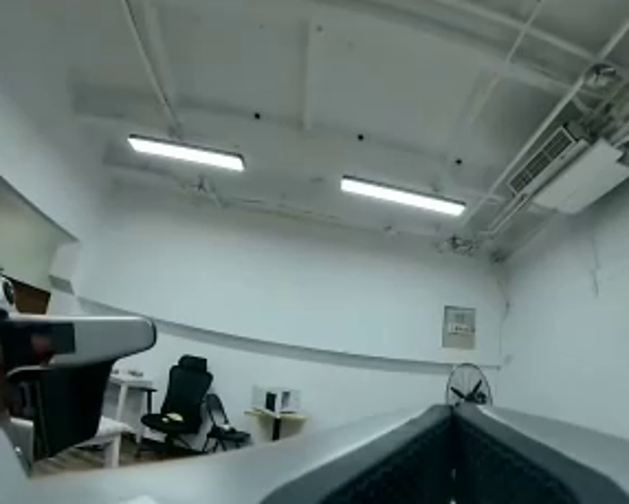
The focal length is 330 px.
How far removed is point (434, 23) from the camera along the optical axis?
6.479ft

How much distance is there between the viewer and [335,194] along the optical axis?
4.252 m

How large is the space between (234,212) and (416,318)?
110.32 inches

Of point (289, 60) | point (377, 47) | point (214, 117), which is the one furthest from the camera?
point (214, 117)

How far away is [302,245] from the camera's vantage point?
14.859ft

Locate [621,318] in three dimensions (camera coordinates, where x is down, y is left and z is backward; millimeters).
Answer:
(604, -2438, -1905)

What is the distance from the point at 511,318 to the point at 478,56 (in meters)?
3.395

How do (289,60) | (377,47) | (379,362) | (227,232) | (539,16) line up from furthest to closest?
(227,232)
(379,362)
(289,60)
(377,47)
(539,16)

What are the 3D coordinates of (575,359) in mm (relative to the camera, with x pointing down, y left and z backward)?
(1106, -2378, -2410)

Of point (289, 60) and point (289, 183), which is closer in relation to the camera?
point (289, 60)

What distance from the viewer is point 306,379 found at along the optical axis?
405.3cm

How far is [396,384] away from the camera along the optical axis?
3.953 metres

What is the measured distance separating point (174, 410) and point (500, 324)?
4207 millimetres

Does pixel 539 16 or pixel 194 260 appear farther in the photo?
pixel 194 260

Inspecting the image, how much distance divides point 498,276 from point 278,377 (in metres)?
3.265

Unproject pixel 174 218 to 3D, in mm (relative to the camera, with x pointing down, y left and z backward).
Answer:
(-424, 1897, -4713)

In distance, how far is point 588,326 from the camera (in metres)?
2.307

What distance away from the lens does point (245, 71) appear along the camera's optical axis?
2.986m

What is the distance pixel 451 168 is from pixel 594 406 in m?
2.833

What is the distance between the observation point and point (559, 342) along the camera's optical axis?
270.3 cm

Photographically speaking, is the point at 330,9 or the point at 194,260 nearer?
the point at 330,9

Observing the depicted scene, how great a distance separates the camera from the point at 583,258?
2.515 meters

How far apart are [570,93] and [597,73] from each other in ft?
0.959
